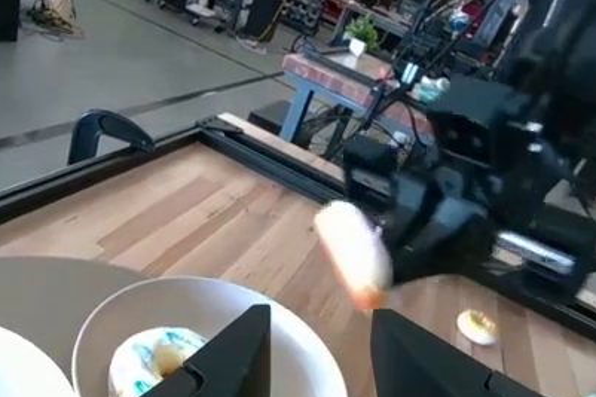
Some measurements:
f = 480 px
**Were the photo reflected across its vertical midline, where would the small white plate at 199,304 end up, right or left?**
right

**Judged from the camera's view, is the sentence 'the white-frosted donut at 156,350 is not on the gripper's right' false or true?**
true

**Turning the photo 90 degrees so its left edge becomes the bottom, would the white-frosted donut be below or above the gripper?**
below

